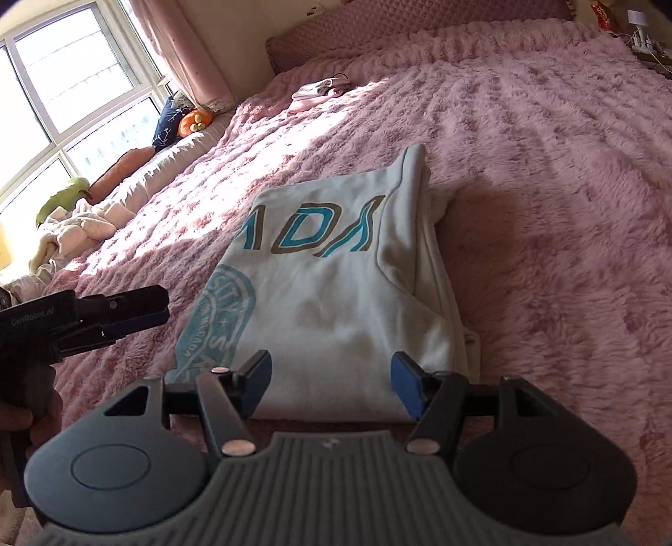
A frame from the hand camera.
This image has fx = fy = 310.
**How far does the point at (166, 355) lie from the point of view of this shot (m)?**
0.308 metres

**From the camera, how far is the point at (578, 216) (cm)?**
20.1 centimetres

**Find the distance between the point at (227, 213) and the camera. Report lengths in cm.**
54.1 centimetres

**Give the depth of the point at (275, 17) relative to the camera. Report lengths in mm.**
1781 millimetres

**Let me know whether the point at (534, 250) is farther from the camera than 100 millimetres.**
Yes

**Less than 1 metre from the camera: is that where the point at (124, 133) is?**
No

